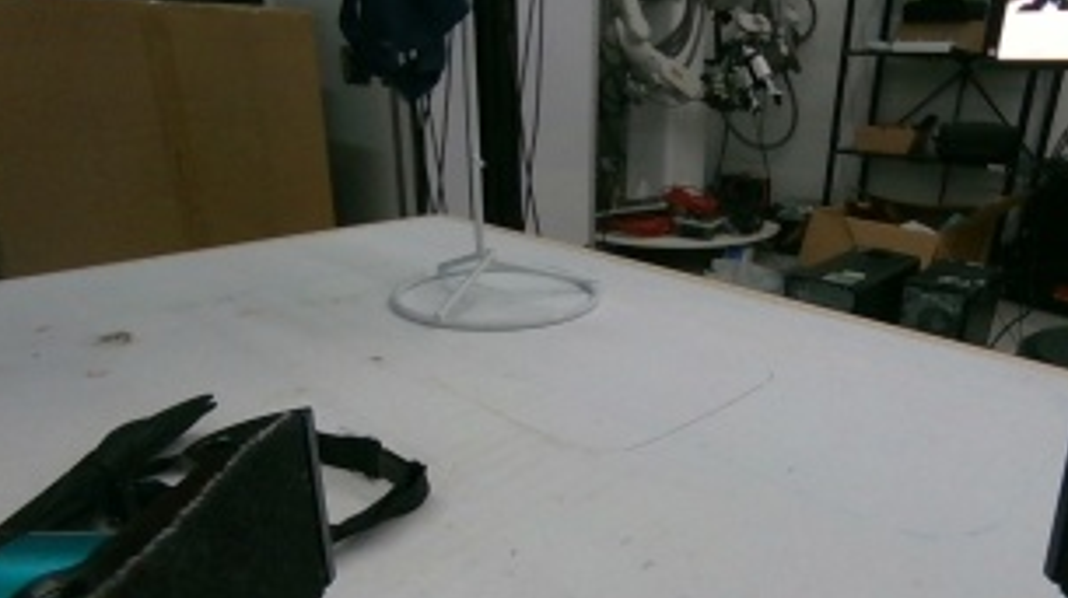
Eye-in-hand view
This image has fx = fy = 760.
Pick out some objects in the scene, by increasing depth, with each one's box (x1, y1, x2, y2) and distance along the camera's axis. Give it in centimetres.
1. white wire stand: [389, 28, 599, 332]; 52.8 cm
2. black storage case: [900, 262, 998, 346]; 166.5 cm
3. black storage case: [784, 248, 921, 322]; 168.1 cm
4. open cardboard box: [798, 196, 1019, 269]; 244.4 cm
5. brown cardboard panel: [896, 21, 987, 52]; 263.7 cm
6. brown cardboard panel: [798, 206, 938, 266]; 274.2 cm
7. brown cardboard panel: [854, 126, 924, 157]; 302.3 cm

